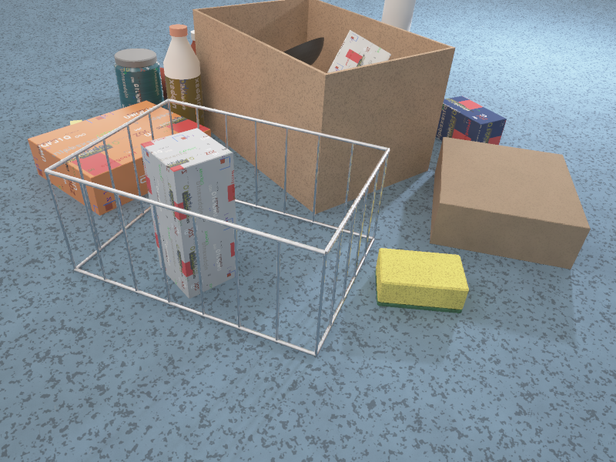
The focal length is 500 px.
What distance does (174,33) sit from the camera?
2.788 ft

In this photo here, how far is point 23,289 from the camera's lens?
0.612 meters

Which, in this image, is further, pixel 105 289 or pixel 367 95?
pixel 367 95

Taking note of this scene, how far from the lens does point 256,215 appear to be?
76.7 centimetres

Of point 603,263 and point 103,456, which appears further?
point 603,263

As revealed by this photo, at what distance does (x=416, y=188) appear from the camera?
85.7 centimetres

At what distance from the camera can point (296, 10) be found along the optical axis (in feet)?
3.305

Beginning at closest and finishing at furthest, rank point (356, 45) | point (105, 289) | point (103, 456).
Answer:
point (103, 456) < point (105, 289) < point (356, 45)

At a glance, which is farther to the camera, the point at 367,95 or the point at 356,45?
the point at 356,45

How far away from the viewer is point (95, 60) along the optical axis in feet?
4.221

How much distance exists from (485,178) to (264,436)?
0.498 metres

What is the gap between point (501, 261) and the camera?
70.7 cm

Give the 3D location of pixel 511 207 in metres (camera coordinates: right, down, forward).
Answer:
(0.282, -0.032, 0.689)

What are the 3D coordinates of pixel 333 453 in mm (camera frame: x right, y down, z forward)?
(23, 207, 463)

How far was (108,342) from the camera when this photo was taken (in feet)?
1.818

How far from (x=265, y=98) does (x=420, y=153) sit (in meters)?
0.285

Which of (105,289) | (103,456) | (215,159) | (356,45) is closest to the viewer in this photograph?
(103,456)

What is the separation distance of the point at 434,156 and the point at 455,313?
42.0cm

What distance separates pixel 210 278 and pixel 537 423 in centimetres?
39.5

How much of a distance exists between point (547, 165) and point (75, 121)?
85.3 centimetres

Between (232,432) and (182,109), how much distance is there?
62.3 cm

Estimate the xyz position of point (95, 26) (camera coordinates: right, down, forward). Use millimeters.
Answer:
(-652, -628, 1530)

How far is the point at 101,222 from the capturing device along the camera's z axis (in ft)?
2.395
